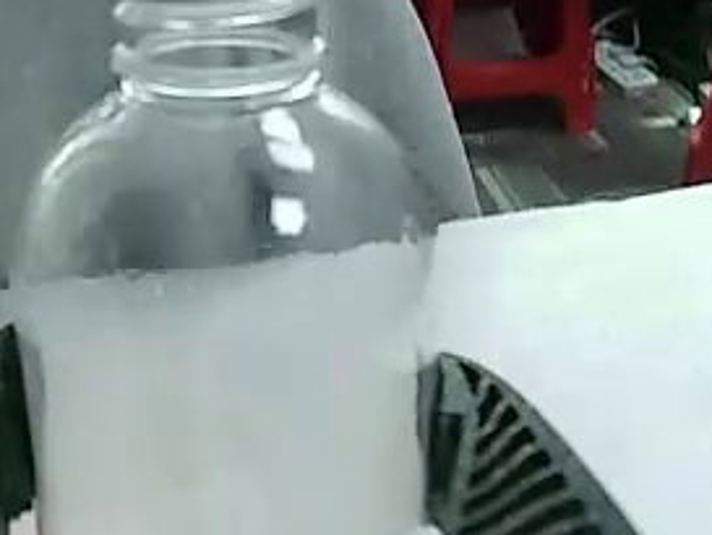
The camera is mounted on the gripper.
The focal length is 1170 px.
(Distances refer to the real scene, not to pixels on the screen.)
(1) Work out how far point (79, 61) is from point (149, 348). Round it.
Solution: Best guess: 14 inches.
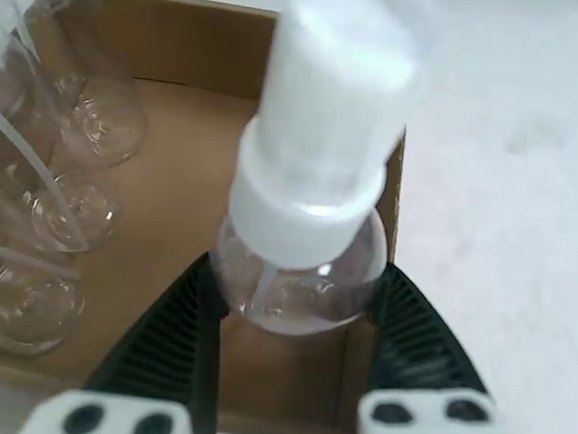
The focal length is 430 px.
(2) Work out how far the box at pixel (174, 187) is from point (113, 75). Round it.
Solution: Best guess: 3 inches.
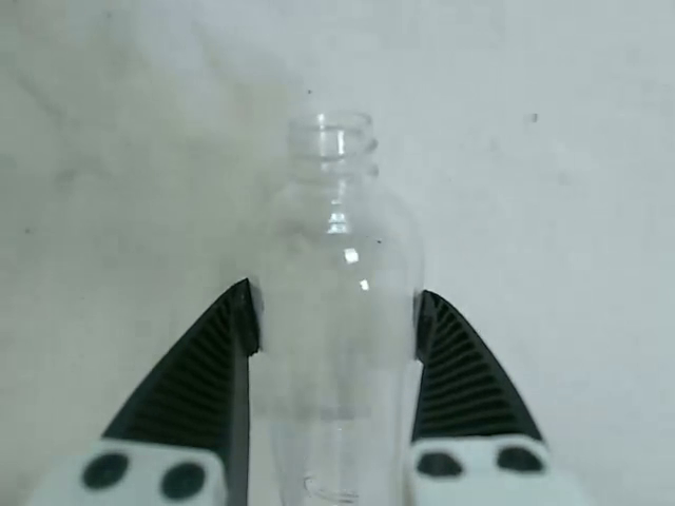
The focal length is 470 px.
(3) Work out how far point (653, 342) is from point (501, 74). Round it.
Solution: Best guess: 4 inches.
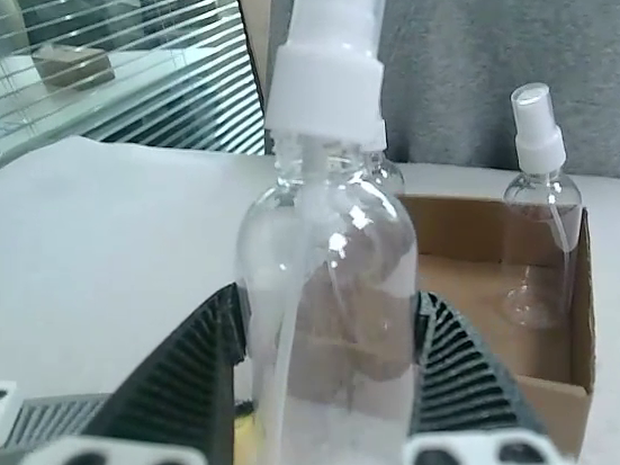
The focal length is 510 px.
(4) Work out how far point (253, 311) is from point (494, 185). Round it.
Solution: Best guess: 16 inches.
